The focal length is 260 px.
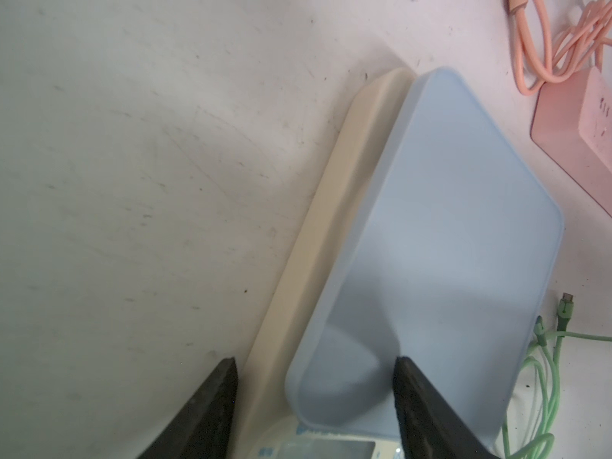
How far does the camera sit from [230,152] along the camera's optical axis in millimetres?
90

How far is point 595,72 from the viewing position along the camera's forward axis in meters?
0.157

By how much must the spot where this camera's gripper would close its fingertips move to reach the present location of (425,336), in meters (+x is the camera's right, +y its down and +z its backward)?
(0.043, -0.010, -0.003)

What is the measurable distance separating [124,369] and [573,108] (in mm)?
267

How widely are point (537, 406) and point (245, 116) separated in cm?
32.5

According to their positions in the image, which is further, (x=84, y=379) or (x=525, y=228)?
(x=525, y=228)

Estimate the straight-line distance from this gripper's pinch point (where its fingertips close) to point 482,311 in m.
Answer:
0.080

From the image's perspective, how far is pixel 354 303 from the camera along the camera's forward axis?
0.269 ft

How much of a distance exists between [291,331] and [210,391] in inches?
1.12

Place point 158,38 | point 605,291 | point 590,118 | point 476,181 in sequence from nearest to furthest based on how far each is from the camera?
point 158,38 → point 476,181 → point 590,118 → point 605,291

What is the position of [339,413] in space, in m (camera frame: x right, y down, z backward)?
(0.011, 0.056, -0.085)

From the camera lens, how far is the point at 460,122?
96 mm

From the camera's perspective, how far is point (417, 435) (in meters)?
0.076

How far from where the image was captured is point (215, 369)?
0.088 metres

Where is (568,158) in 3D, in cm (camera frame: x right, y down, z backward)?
(19.8, -5.0, -18.4)

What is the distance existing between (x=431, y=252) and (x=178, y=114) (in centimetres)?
9.8

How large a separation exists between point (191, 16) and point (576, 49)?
0.238m

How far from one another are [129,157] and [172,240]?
26 millimetres

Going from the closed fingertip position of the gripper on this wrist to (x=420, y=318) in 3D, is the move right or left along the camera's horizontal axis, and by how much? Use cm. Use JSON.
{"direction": "right", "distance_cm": 3.9}

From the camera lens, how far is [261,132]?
0.093 m

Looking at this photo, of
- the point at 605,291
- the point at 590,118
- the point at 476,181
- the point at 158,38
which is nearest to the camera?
the point at 158,38

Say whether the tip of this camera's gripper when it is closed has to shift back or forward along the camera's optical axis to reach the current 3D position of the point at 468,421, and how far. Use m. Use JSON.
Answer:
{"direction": "forward", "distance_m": 0.021}

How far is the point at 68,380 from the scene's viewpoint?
0.259ft

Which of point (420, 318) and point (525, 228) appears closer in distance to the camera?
point (420, 318)

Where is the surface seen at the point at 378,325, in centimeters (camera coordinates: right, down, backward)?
(2.5, 3.1, -8.7)

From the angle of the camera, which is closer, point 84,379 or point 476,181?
point 84,379

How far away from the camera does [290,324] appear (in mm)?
84
